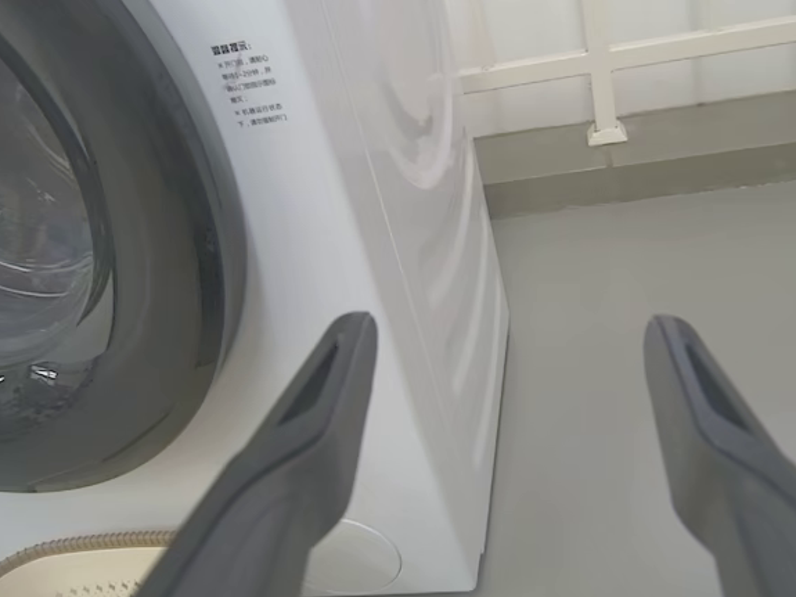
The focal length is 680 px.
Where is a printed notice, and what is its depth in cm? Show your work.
Position in the image: (248, 74)
Edges: (236, 41), (263, 127)
Apparent size = √((263 − 236)² + (127 − 41)²) = 90 px
Actual size ≈ 4.8 cm
Distance from the camera = focal length × actual size ÷ apparent size = 680 × 4.8 ÷ 90 = 36.3 cm
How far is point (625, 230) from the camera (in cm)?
119.8
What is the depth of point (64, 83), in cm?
36.7
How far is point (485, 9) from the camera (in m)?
1.344
